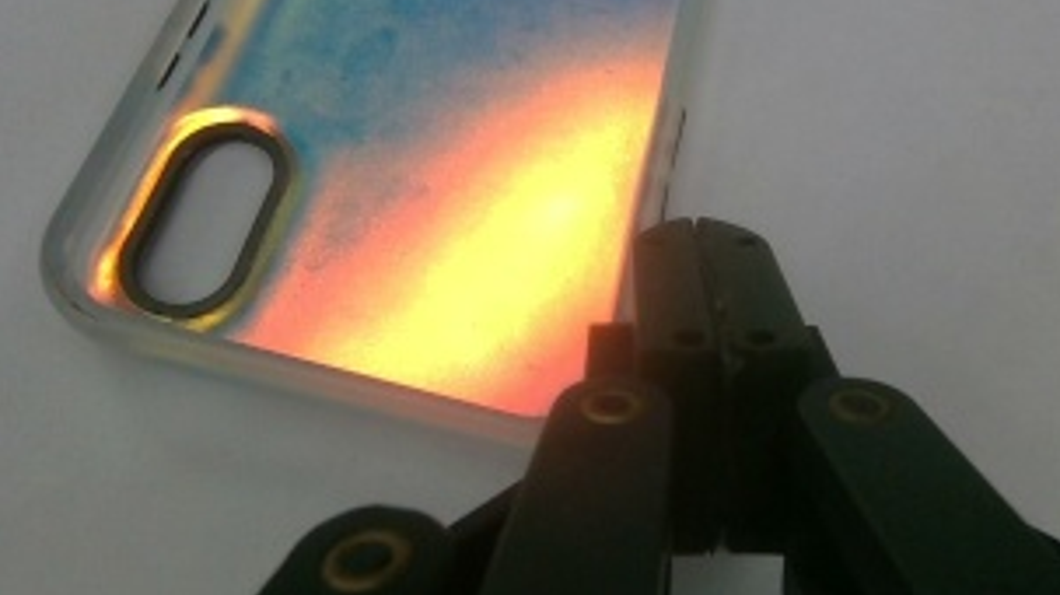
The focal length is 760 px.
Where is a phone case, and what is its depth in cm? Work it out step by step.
Location: (432, 22)
Edge pixels: (163, 31), (677, 136)
Span in the image = sqrt((677 - 163)^2 + (136 - 31)^2) = 525 px
Real span ≈ 8.1 cm
Distance from the camera = focal length * real span / span in the image = 760 * 8.1 / 525 = 11.7 cm
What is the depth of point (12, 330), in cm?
9.9
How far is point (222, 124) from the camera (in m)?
0.112
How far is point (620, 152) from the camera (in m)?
0.121
